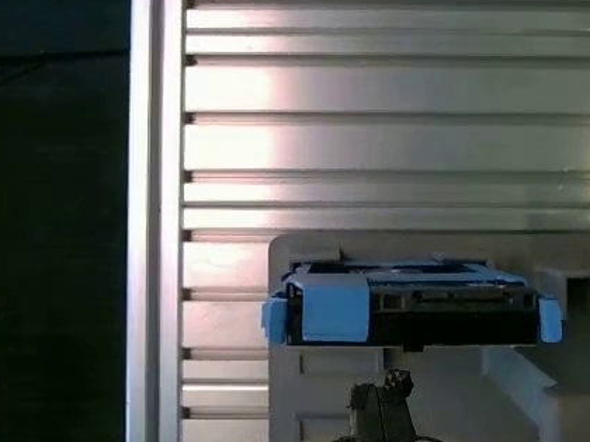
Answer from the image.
<question>What's the depth to pixel x=329, y=240?
1: 372 mm
2: 659 mm
3: 210 mm
4: 1167 mm</question>
<answer>1</answer>
<question>Along the viewing direction, how far away is the disk at x=408, y=306?
1: 96 mm
2: 220 mm
3: 146 mm</question>
<answer>2</answer>
<question>Guess how far pixel x=2, y=96 is from the lens.
1: 594 mm
2: 1246 mm
3: 283 mm
4: 135 mm</question>
<answer>2</answer>
